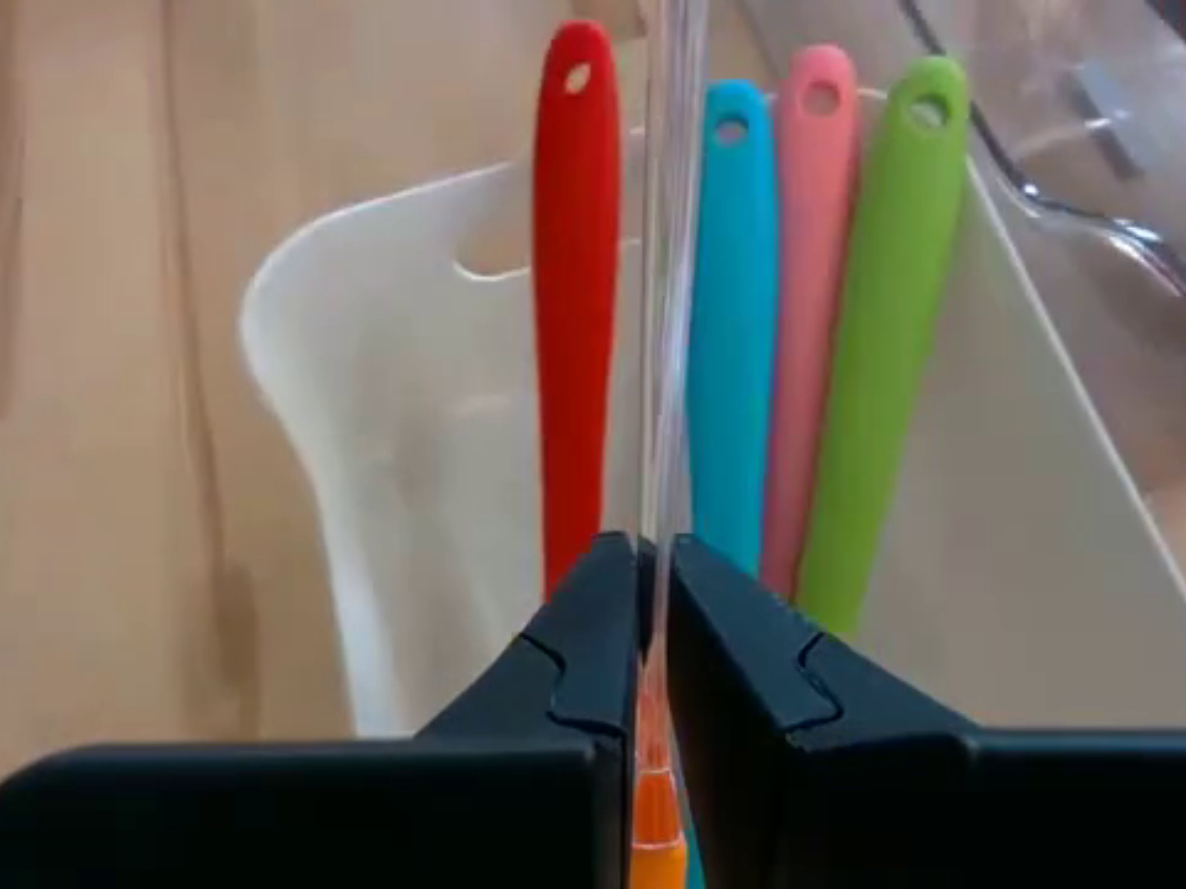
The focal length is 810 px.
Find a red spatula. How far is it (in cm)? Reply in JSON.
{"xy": [576, 169], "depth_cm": 14.8}
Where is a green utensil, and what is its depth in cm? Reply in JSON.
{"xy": [912, 176], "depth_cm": 14.5}
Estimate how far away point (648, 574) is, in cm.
9.4
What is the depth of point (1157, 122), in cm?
24.3
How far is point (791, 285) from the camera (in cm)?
15.2
